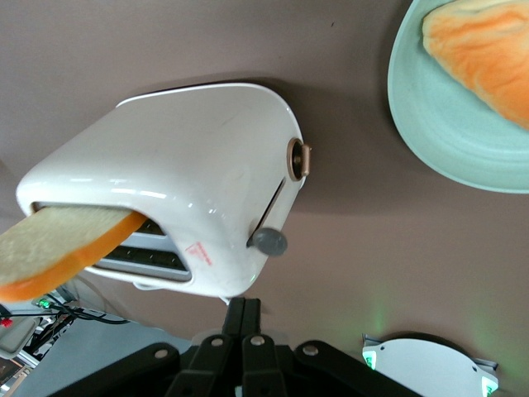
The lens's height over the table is 28 cm.
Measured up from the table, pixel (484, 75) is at 4 cm.
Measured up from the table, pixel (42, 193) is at 16 cm.
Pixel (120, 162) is 14 cm above the table.
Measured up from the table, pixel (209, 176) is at 14 cm.
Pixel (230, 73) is 0 cm above the table.
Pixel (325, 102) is 0 cm above the table.
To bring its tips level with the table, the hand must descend 21 cm.
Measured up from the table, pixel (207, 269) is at 16 cm.
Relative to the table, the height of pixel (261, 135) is 7 cm.
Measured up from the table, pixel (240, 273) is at 16 cm.
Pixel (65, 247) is 20 cm above the table.
